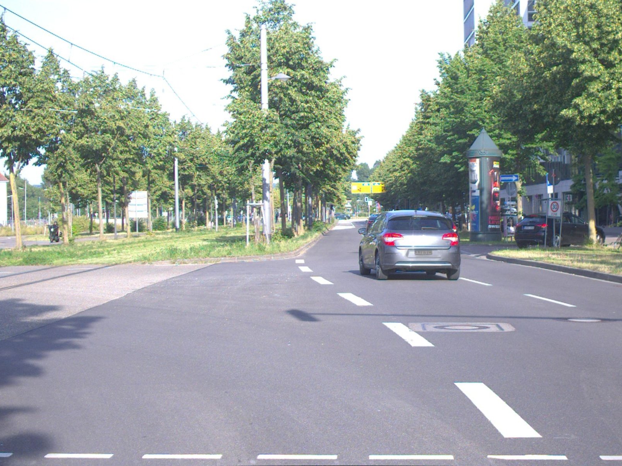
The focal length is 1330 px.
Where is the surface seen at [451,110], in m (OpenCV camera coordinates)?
(8.27, -7.16, 78.06)

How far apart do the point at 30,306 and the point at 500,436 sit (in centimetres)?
1263

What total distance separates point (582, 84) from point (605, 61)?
2.24m

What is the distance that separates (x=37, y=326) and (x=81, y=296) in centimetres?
564

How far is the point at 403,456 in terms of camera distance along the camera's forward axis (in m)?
8.31

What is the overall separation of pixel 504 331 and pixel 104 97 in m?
54.8

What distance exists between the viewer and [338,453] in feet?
27.5

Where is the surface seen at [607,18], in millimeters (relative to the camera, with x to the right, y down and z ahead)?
(8091, -5812, 36224)

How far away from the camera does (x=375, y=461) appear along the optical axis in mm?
8136

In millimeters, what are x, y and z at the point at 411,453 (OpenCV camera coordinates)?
(638, 1388, 8413)

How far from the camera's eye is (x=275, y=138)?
4824 centimetres

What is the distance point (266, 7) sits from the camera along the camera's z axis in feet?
191

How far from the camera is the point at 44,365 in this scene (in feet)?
41.8

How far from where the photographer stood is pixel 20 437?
903 cm

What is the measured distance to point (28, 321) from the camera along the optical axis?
707 inches

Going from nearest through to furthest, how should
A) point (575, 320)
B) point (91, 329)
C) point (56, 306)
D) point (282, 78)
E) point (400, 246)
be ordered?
1. point (91, 329)
2. point (575, 320)
3. point (56, 306)
4. point (400, 246)
5. point (282, 78)

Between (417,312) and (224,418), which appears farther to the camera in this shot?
(417,312)

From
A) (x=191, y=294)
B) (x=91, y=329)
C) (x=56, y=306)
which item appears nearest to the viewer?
(x=91, y=329)

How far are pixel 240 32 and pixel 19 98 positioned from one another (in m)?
10.2

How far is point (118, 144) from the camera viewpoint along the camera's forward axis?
258ft

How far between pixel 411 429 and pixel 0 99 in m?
50.2

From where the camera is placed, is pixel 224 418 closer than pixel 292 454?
No

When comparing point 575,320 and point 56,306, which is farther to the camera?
point 56,306
